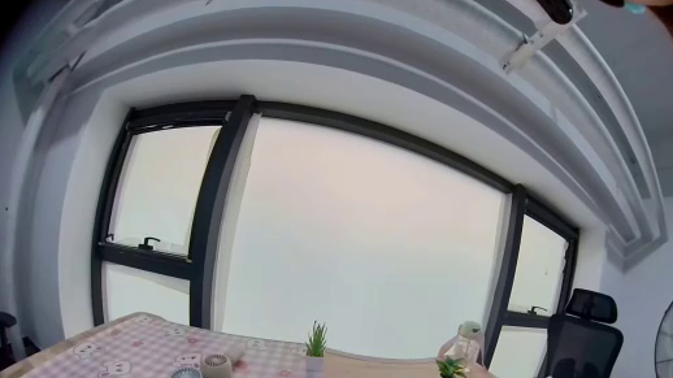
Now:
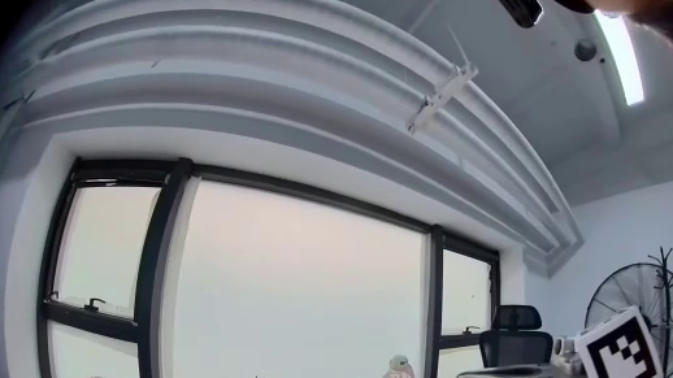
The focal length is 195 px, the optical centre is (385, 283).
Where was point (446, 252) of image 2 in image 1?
[526, 218]
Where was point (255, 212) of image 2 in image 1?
[323, 152]
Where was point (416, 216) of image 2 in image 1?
[499, 171]
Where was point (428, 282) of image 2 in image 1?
[502, 248]
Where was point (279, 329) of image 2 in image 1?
[341, 277]
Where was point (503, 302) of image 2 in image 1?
[577, 286]
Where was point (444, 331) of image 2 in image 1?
[511, 307]
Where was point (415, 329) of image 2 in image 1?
[481, 298]
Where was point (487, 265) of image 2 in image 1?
[565, 242]
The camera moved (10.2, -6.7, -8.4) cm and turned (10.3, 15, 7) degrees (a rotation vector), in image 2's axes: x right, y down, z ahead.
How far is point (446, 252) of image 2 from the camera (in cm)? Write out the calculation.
Same point in image 1: (526, 218)
Lens distortion: too large to triangulate
Estimated depth ≈ 157.9 cm
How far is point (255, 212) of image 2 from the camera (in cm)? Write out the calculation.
Same point in image 1: (323, 152)
Lens distortion: too large to triangulate
Estimated depth ≈ 93.6 cm
